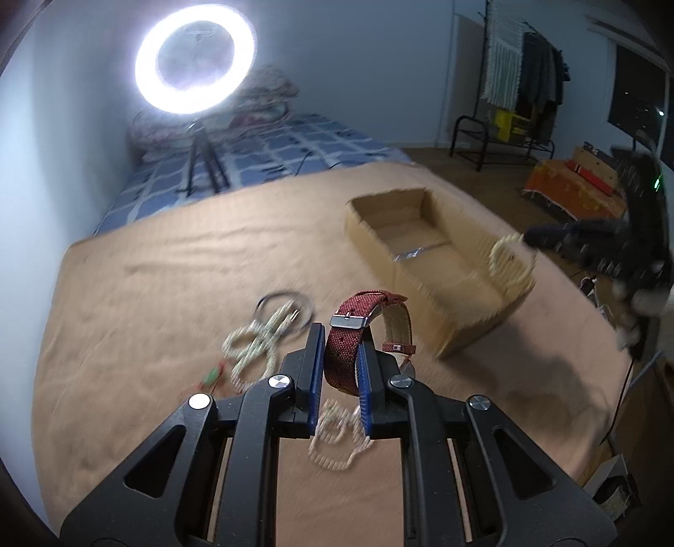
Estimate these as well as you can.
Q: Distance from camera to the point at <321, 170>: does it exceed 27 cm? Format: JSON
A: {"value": true}
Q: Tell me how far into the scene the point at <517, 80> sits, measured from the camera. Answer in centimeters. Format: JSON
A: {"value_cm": 133.3}
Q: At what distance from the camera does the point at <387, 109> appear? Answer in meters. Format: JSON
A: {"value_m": 1.658}
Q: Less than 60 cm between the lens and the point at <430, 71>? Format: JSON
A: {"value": false}
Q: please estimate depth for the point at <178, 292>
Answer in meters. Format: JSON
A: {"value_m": 0.322}
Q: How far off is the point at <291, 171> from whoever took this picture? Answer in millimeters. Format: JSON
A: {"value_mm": 656}
